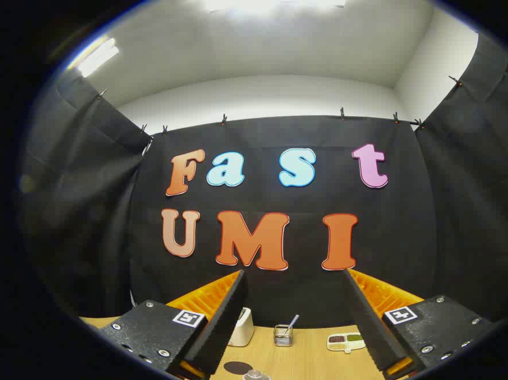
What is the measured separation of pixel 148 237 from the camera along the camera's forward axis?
94.5cm

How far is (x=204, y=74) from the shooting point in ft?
6.108

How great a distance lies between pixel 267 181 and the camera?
841 millimetres

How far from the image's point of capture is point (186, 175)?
1.018 metres

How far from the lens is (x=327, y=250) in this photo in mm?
661

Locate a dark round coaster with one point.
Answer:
[238, 367]

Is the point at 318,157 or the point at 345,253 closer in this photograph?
the point at 345,253

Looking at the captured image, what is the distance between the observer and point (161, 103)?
6.751 ft

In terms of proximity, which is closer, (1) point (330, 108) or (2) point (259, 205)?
(2) point (259, 205)

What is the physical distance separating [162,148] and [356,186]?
4.148 feet

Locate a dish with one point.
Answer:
[347,341]

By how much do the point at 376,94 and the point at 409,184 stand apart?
159.0cm

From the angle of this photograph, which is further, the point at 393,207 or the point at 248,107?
the point at 248,107

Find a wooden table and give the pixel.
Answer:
(318, 365)

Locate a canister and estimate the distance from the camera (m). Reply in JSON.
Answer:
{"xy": [241, 328], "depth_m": 0.470}

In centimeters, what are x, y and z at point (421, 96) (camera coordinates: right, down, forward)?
(155.8, -112.5, 105.4)

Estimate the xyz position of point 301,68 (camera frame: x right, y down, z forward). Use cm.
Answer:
(43.2, -159.6, 165.5)

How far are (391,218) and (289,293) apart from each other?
56.6 cm

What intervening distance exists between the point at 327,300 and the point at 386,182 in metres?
0.655

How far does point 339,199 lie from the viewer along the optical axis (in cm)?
72.4

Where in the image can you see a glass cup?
(282, 336)

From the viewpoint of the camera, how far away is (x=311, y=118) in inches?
37.32
